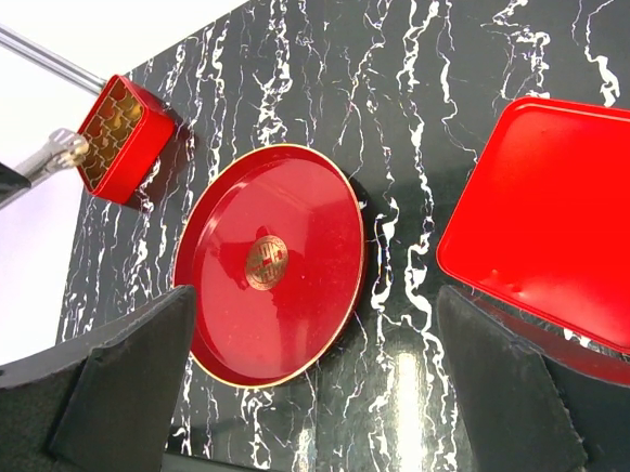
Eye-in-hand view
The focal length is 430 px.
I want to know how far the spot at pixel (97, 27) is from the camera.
0.823 metres.
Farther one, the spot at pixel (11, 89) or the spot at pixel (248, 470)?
The spot at pixel (11, 89).
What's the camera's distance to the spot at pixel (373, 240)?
0.464 metres.
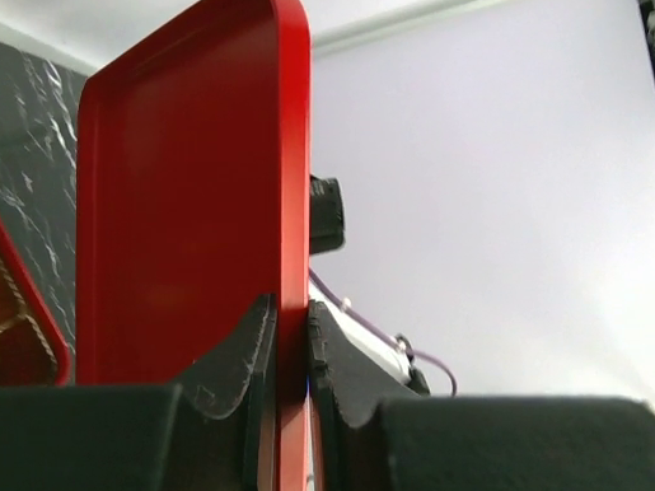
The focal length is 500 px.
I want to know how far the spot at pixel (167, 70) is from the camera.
0.199 metres.
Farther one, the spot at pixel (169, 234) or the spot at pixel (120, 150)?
The spot at pixel (120, 150).
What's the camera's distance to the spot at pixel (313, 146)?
0.975 metres.
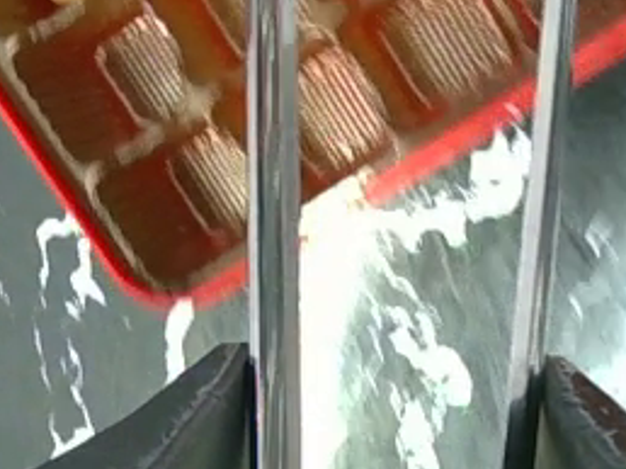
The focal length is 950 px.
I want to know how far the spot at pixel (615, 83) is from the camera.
0.291 metres.
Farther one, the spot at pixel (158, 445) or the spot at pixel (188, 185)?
The spot at pixel (188, 185).
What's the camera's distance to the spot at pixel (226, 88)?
0.294 metres.
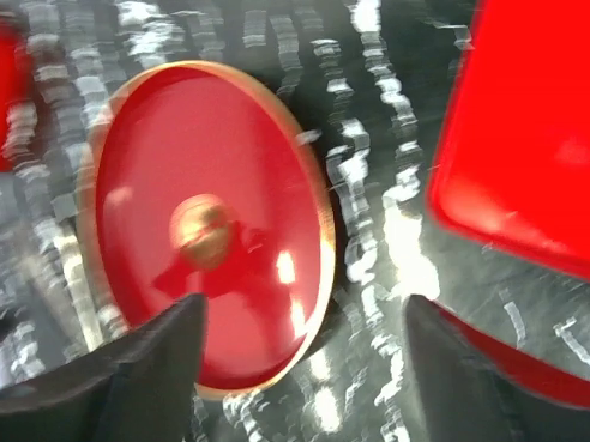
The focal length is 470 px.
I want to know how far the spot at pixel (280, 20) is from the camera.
0.379 metres.
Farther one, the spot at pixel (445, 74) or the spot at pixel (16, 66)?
The spot at pixel (16, 66).
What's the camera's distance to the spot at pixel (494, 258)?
0.306 metres.
